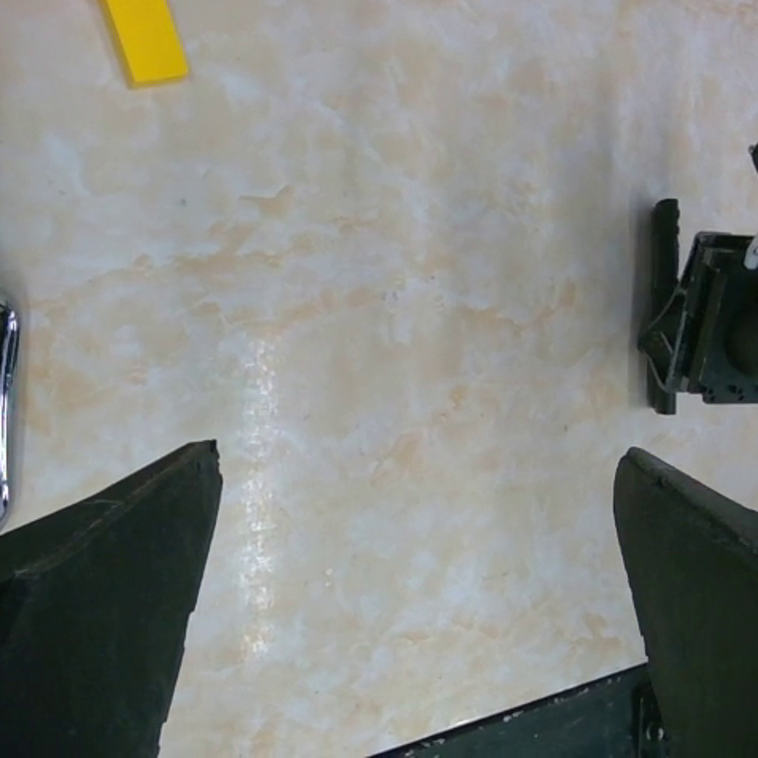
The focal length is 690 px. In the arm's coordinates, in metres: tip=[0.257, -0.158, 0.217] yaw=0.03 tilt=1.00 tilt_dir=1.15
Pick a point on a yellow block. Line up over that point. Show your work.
Yellow block: at (153, 35)
Spot straight below the gripper: (161, 413)
Error right in the picture ≈ -0.009 m
Error up in the picture ≈ 0.164 m
Picture right, in the arm's axes = (cos(yaw), sin(yaw)) = (cos(0.03), sin(0.03)) = (1.000, 0.030)
Picture up, in the arm's axes = (-sin(yaw), cos(yaw)) = (-0.030, 1.000)
Move = error right · picture right + error up · picture up = -0.009 · (1.000, 0.030) + 0.164 · (-0.030, 1.000) = (-0.014, 0.164) m
New position = tip + move = (0.257, -0.158) + (-0.014, 0.164) = (0.243, 0.006) m
Length of the move = √((-0.014)² + 0.164²) = 0.165 m
Already lined up (within 0.02 m)? 0.165 ≥ 0.02, so no
